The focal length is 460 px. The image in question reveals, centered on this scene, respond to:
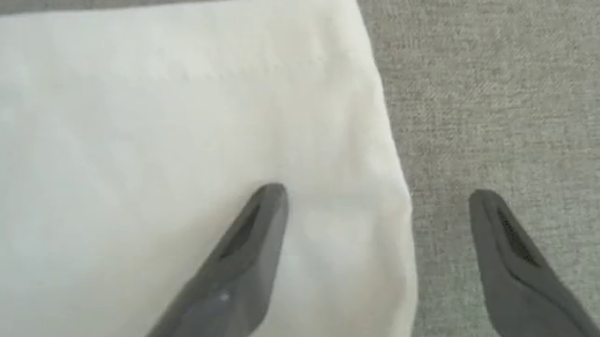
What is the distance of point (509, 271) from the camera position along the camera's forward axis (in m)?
0.078

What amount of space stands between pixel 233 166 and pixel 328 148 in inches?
0.84

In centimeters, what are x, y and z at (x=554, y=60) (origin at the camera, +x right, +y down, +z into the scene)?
(6.5, -2.8, 11.0)

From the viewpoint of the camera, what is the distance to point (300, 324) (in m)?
0.099

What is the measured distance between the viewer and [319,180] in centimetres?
10.4

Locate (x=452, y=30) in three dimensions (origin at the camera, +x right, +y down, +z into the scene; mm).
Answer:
(38, -34, 109)

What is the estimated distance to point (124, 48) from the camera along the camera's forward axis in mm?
104

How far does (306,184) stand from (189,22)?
0.045 m

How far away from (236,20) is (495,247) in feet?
0.246

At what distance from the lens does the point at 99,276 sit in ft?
0.325

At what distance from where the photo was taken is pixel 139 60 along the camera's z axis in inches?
4.12

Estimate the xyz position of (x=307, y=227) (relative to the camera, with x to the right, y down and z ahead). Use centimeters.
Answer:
(0.2, 1.3, 10.3)

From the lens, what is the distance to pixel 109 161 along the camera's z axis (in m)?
0.101

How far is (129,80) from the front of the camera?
104 millimetres

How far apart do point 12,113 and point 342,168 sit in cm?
7.0

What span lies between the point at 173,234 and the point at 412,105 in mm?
60

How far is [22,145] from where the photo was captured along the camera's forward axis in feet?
0.328

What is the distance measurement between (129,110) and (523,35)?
96 mm
